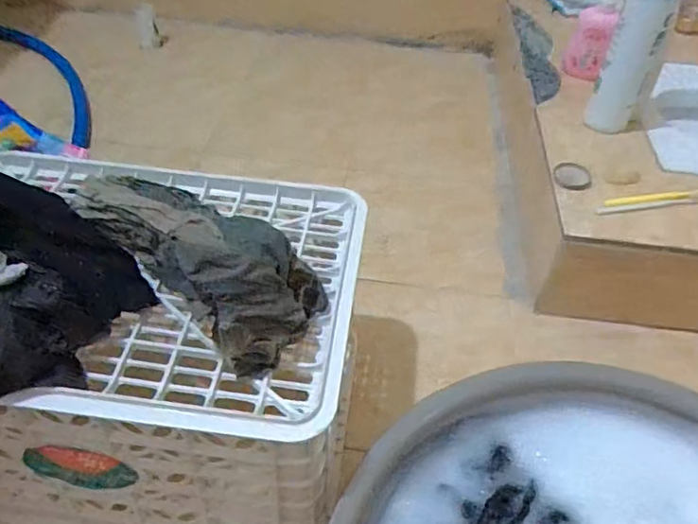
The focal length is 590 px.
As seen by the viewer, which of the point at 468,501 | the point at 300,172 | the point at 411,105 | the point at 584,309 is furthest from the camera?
the point at 411,105

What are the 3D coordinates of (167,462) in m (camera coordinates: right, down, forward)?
(-0.171, 0.189, 0.559)

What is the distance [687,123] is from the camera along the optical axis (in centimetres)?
116.3

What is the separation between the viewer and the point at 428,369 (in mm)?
859

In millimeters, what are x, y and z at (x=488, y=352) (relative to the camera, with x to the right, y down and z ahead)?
(211, 136, 895)

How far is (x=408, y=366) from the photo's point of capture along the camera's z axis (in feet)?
2.882

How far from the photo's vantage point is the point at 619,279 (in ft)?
2.940

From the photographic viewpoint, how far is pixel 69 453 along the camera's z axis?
22.73 inches

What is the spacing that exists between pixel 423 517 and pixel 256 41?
4.651 ft

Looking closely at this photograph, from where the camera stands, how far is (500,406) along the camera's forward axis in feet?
2.180

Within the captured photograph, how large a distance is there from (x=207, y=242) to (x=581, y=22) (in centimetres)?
100.5

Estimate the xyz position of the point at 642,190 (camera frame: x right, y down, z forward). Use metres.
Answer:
(0.450, -0.109, 0.908)

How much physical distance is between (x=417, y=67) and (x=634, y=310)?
3.347 ft

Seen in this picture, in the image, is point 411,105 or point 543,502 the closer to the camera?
point 543,502

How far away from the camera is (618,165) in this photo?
3.092 feet

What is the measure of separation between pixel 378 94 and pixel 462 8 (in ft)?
1.355

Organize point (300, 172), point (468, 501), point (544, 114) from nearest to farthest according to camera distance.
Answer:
point (468, 501) → point (544, 114) → point (300, 172)

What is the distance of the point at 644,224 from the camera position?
2.849 ft

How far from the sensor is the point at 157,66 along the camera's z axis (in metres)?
1.509

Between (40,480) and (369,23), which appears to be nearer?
(40,480)

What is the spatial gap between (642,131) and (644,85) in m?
0.105

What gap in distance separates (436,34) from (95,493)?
1579mm
